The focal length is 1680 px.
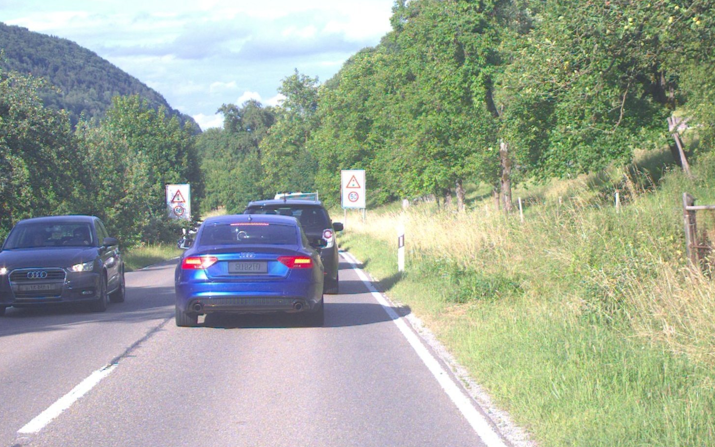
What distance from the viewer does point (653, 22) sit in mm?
14029

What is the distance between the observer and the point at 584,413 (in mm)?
11195

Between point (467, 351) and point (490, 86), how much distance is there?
3154 centimetres

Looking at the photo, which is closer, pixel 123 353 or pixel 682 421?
pixel 682 421

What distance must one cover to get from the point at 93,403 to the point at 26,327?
9202mm

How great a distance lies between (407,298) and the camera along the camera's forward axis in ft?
88.6

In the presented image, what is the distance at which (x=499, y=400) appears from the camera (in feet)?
43.5

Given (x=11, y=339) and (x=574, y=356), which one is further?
(x=11, y=339)

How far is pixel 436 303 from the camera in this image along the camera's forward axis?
24.2 m

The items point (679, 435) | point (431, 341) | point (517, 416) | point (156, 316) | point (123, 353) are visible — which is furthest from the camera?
point (156, 316)

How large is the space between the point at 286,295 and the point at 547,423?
346 inches

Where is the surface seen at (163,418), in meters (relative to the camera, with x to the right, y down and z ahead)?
(-1.38, 1.38, 11.90)

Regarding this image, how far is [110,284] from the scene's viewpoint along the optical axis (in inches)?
964

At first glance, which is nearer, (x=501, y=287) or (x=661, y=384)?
(x=661, y=384)

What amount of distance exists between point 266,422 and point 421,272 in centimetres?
1898

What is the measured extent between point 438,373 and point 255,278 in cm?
509

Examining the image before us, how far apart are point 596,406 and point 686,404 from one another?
0.70 meters

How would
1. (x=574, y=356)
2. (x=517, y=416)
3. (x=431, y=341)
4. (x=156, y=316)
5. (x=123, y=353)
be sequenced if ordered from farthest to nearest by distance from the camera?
(x=156, y=316) → (x=431, y=341) → (x=123, y=353) → (x=574, y=356) → (x=517, y=416)

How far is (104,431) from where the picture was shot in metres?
11.2

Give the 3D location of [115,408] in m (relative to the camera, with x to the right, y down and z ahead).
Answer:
(-1.80, 1.36, 12.44)

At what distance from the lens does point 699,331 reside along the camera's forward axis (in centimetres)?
1524

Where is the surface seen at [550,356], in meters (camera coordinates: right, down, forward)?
(1.70, 1.16, 14.68)

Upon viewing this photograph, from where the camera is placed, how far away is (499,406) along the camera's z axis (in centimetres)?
1287
